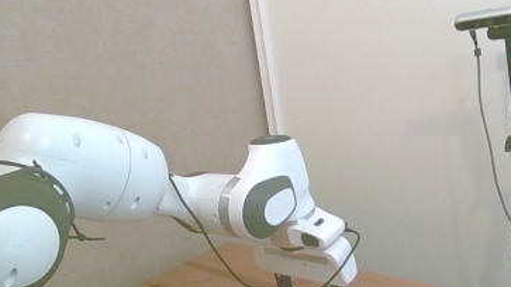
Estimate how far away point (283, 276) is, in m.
0.984
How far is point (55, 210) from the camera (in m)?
0.488
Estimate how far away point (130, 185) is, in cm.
59.5
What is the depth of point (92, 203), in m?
0.576
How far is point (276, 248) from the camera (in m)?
0.954
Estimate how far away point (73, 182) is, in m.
0.549
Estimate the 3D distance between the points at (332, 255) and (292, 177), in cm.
13.8
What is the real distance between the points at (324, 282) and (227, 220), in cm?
22.4
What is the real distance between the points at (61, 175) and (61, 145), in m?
0.029
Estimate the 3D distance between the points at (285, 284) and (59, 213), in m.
0.551
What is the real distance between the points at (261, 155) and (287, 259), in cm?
21.1
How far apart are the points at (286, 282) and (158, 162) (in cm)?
43.0
